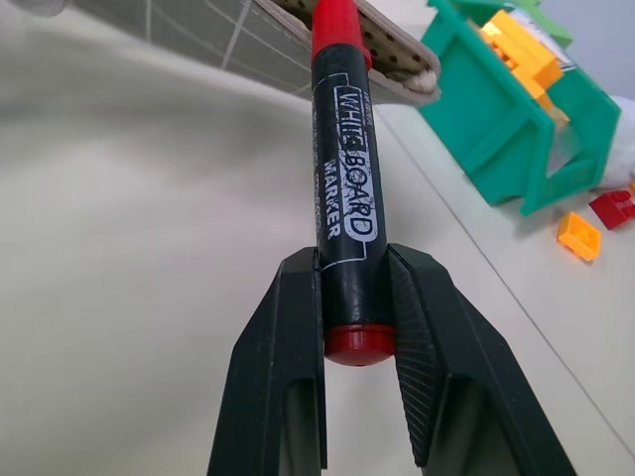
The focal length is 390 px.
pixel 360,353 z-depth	80 mm.
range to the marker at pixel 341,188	95 mm.
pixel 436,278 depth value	75 mm.
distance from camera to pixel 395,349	82 mm.
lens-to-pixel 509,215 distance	319 mm.
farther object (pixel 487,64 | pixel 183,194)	Pixel 487,64.
